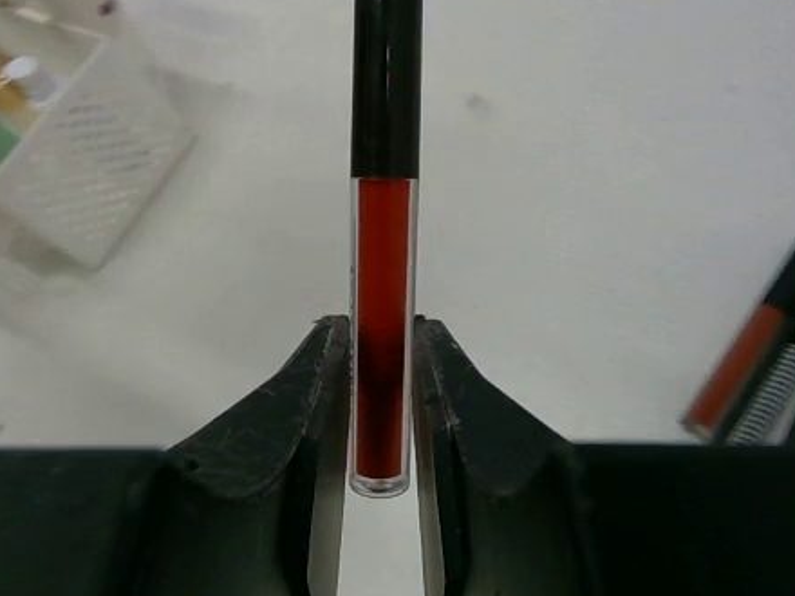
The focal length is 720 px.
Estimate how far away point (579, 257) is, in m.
0.361
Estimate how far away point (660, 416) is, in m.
0.311
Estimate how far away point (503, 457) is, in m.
0.075
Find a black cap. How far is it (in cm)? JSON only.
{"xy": [389, 0], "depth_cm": 13.2}
